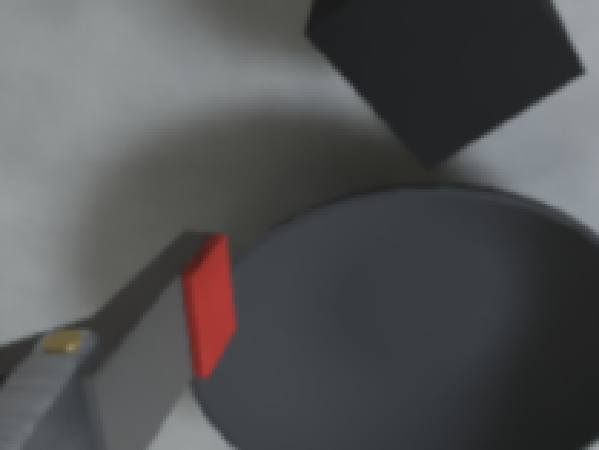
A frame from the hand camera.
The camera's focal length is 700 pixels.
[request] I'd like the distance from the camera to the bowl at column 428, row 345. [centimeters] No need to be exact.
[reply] 30
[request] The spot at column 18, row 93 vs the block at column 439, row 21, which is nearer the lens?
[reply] block at column 439, row 21
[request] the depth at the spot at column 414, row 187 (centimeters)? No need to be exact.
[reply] 21
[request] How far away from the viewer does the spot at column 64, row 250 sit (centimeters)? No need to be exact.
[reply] 29
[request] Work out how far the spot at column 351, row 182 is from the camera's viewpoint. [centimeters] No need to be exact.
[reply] 26
